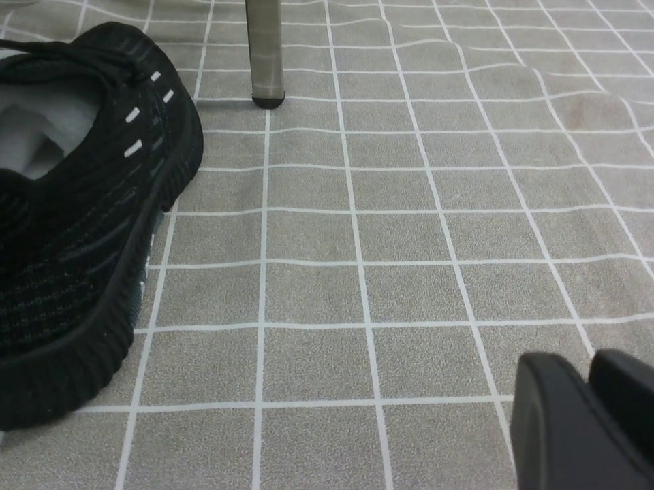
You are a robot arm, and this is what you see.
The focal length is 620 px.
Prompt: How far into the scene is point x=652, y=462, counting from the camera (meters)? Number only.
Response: 0.08

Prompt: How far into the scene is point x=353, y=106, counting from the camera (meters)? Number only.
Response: 0.42

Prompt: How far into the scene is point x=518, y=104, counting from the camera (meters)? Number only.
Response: 0.43

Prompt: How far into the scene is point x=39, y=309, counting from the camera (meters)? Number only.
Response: 0.21

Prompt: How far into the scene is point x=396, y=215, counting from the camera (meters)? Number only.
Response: 0.33

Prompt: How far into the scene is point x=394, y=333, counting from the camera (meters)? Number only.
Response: 0.27

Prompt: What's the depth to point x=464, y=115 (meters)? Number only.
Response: 0.42

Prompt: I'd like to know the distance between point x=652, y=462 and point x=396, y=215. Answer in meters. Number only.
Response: 0.25

